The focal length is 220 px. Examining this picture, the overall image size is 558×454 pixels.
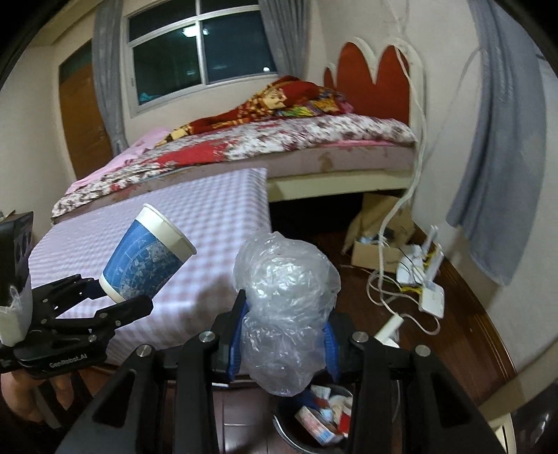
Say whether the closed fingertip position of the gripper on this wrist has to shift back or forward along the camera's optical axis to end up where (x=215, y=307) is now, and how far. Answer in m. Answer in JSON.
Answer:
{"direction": "forward", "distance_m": 0.121}

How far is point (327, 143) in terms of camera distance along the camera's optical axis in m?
0.729

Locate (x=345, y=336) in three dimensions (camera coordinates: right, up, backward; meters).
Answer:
(0.026, -0.039, -0.078)

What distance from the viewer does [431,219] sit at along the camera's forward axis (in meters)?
0.807

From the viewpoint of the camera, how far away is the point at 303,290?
9.5cm

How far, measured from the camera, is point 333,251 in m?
0.964

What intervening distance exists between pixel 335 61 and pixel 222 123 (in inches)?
42.06

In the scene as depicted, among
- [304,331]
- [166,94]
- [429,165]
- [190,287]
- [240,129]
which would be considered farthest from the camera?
[166,94]

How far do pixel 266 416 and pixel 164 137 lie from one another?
1850 mm

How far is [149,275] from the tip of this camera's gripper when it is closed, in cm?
11.0

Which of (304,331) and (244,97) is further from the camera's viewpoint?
(244,97)

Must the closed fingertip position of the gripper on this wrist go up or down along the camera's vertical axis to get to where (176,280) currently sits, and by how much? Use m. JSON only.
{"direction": "down", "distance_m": 0.023}

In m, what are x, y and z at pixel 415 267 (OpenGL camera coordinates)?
(0.557, -0.113, -0.761)

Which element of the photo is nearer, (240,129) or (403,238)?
(403,238)

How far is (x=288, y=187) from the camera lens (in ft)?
2.660

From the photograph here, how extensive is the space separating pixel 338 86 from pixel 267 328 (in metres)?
1.819

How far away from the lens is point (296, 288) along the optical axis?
3.76 inches

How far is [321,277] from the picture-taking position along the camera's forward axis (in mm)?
99

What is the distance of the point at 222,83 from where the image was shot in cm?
165.0

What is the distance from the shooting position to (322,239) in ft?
3.423

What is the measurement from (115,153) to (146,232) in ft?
8.035

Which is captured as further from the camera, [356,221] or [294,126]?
[356,221]

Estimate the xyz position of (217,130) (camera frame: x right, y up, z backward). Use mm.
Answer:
(-413, 709, -1210)

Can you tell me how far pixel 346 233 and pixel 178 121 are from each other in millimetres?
1948

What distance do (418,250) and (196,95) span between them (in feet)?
7.375

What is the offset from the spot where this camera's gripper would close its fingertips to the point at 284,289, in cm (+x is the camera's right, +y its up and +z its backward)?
(0.0, 1.4, 3.2)

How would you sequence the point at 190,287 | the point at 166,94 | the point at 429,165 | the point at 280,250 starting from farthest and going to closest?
the point at 166,94
the point at 429,165
the point at 190,287
the point at 280,250
